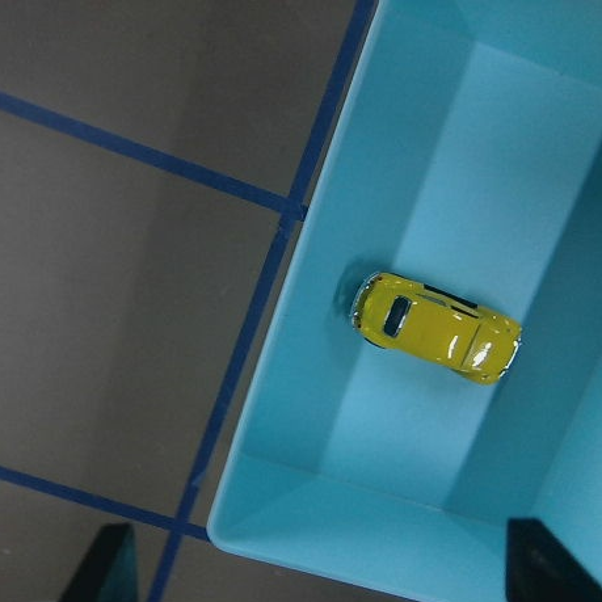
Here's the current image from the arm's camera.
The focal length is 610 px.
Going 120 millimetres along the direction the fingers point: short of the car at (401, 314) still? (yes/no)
Yes
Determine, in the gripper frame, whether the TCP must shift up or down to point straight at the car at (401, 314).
Up
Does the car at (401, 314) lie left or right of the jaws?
Right
